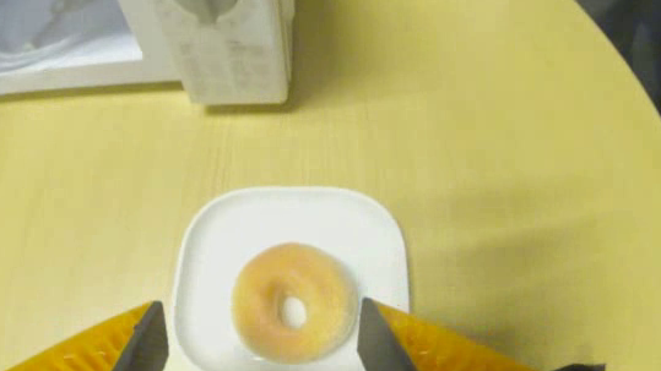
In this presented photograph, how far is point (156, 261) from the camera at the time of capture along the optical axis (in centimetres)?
24.7

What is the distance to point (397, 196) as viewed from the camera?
273 mm

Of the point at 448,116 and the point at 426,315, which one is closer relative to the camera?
the point at 426,315

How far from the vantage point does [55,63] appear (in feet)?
0.932

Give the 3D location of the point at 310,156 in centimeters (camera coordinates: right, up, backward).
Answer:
(-1.4, 2.5, -29.0)

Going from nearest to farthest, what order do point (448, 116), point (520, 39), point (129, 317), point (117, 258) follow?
1. point (129, 317)
2. point (117, 258)
3. point (448, 116)
4. point (520, 39)

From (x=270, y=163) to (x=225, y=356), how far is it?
0.159m

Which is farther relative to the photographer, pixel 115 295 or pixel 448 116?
pixel 448 116

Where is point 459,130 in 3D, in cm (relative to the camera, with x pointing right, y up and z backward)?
(10.5, 4.7, -30.1)

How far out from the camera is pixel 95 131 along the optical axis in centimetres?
30.4

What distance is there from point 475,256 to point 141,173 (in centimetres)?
25.6

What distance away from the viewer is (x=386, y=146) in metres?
0.294

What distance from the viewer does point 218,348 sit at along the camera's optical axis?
0.219 meters

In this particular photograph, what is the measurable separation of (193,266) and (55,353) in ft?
0.501

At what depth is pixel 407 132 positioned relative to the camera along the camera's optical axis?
30.0 centimetres

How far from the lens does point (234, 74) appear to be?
0.266 meters

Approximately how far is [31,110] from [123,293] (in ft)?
0.846

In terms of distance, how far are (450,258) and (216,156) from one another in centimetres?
19.1

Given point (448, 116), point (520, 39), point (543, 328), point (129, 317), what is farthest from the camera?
point (520, 39)

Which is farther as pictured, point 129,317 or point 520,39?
point 520,39

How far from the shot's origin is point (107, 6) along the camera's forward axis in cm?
31.9

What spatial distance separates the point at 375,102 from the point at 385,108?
0.034 ft

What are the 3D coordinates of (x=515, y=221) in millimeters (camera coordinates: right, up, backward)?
(135, -31, -261)
